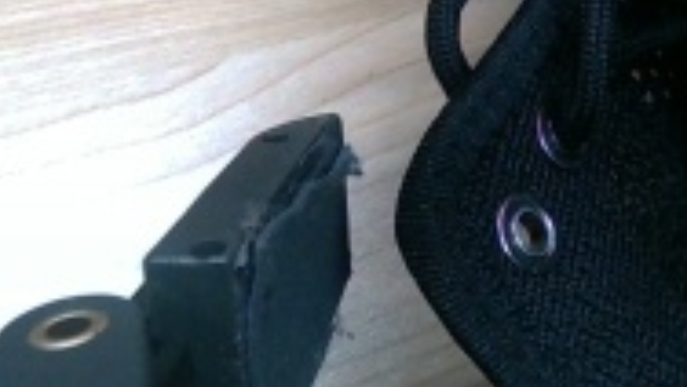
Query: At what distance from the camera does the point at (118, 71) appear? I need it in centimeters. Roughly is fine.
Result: 17 centimetres
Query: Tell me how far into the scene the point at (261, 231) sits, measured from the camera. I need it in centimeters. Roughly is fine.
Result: 8 centimetres
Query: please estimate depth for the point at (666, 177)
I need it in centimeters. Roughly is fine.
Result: 9 centimetres
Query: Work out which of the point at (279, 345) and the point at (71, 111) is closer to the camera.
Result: the point at (279, 345)
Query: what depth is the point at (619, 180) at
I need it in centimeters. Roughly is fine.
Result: 9 centimetres
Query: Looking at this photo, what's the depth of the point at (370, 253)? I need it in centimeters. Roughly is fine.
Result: 15 centimetres
